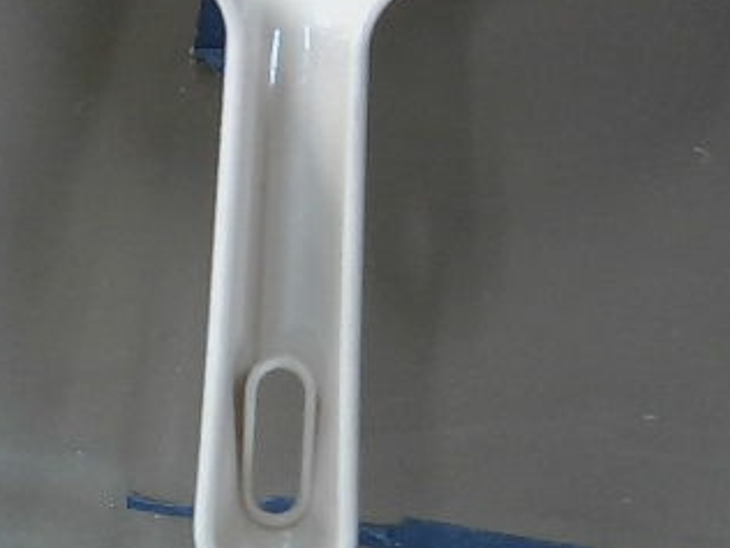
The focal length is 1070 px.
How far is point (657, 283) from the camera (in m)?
0.276
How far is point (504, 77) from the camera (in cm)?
27.5
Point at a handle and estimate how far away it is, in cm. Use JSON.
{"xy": [292, 139], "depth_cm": 23.0}
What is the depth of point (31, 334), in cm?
28.2
